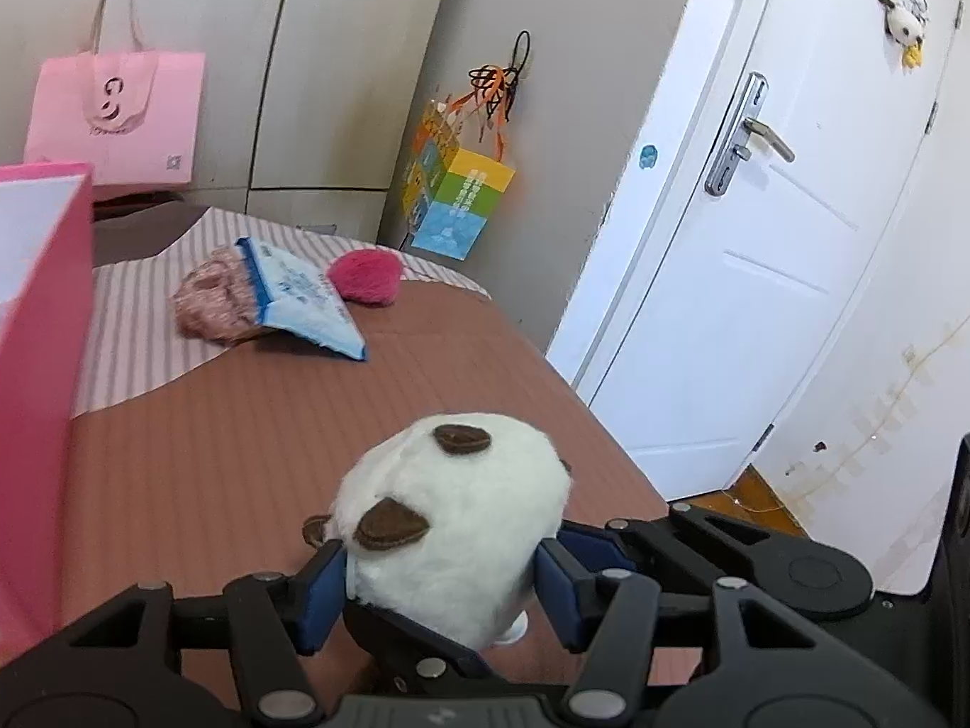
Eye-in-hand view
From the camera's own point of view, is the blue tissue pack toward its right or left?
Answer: left
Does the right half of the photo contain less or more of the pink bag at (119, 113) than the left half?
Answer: less
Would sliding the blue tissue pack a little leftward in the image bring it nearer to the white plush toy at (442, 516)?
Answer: no
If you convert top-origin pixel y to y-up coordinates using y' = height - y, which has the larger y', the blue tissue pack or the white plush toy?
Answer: the blue tissue pack
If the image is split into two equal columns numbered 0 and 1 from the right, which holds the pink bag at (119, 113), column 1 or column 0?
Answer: column 1
